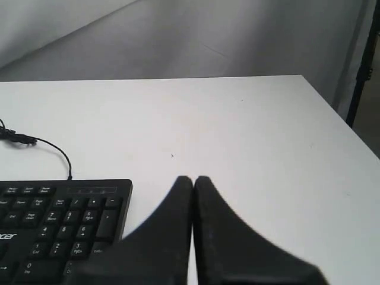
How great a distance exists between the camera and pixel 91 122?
51.5 cm

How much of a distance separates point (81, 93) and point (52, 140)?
7.05 inches

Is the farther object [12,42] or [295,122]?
[12,42]

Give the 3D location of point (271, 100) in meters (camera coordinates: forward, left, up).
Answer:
(0.578, -0.162, 0.060)

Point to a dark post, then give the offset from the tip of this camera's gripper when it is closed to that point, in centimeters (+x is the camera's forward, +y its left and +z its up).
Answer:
(361, 66), offset (72.6, -49.2, 21.9)

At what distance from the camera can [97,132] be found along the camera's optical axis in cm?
48.7

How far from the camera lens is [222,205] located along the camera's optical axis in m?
0.090

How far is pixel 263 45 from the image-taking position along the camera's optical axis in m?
0.871

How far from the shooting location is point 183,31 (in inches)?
33.22

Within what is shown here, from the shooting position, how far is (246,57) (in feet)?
2.919

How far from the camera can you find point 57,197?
0.332 metres

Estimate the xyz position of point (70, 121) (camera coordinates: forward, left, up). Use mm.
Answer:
(517, 208, 15)

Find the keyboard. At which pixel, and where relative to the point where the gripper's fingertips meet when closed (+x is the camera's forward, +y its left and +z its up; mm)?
(60, 222), offset (184, 135, -61)

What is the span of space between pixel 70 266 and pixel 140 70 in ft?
2.334

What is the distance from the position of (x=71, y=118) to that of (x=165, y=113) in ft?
0.549

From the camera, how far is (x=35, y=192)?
33.8 cm

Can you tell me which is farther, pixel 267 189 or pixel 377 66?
pixel 377 66

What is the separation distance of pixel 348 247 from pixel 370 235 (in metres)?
0.034

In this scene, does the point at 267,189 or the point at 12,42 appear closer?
the point at 267,189
